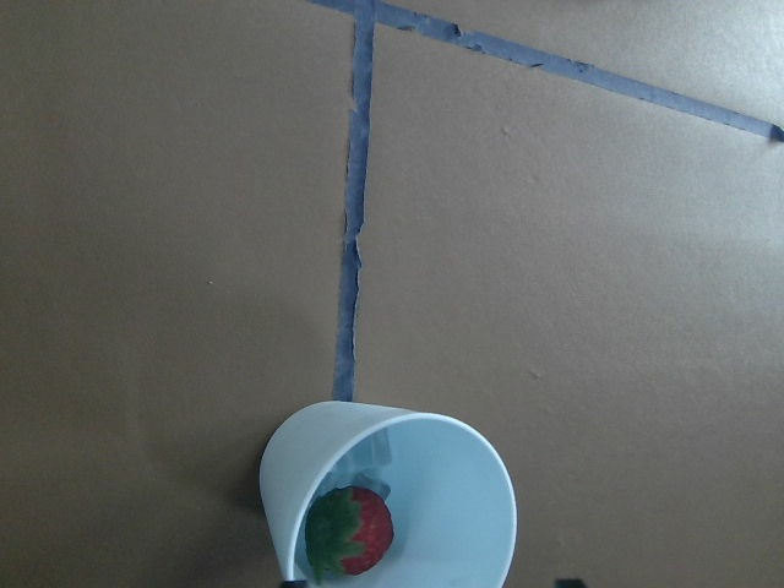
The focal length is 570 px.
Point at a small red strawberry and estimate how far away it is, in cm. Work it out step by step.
Position in the image: (349, 533)
Edges: (306, 540), (391, 521)
Size in the image = sqrt((391 - 306)^2 + (540 - 521)^2) = 87 px
Physical size ≈ 3.4 cm
Distance from the camera = focal length * physical size / size in the image = 570 * 3.4 / 87 = 22.3 cm
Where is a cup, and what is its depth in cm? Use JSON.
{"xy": [442, 478], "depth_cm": 21.6}
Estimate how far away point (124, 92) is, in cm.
21.0
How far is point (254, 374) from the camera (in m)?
0.232
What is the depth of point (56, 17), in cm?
20.1
